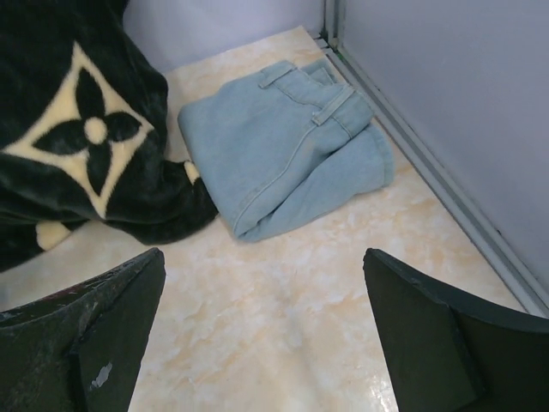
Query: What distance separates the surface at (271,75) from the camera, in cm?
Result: 45.6
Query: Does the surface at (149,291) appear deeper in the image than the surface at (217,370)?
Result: No
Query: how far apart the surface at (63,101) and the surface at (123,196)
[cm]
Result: 10.1
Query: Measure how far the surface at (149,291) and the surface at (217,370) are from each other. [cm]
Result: 21.9
